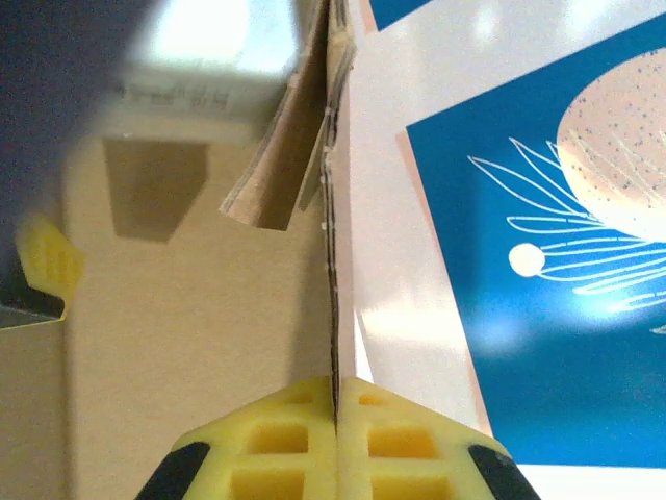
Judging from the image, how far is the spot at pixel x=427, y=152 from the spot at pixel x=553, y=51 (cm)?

around 15.9 cm

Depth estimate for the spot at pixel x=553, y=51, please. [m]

around 0.410 m

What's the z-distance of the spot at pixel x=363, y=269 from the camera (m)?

around 0.542 m

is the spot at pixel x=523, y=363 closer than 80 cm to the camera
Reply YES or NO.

YES

